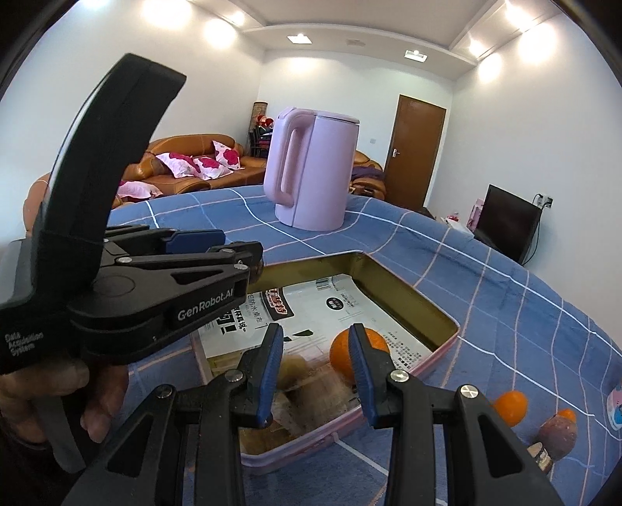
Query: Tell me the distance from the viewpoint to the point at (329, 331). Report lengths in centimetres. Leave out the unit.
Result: 21.8
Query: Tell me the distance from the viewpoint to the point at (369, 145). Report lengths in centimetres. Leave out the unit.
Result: 371.0
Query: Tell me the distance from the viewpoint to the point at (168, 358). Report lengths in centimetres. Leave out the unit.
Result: 15.7
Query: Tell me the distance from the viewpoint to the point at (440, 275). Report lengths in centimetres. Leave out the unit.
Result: 34.3
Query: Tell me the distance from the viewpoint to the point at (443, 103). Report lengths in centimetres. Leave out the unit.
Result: 300.5
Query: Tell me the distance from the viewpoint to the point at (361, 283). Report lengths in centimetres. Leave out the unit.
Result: 28.7
